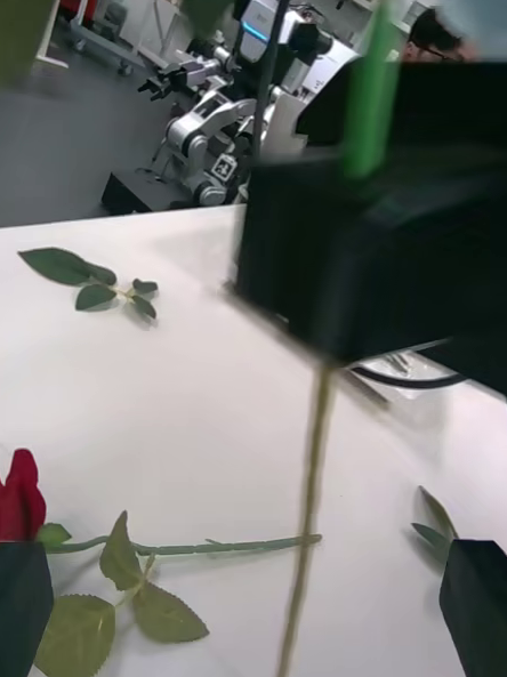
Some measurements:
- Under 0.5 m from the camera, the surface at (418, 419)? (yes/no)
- No.
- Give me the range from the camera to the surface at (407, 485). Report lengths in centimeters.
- 52.5 cm.
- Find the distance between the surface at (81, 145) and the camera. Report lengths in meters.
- 2.832 m.
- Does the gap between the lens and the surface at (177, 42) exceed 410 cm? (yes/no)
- Yes.
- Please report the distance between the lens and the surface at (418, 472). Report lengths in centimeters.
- 55.9 cm.
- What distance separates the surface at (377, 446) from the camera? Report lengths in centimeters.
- 55.5 cm.
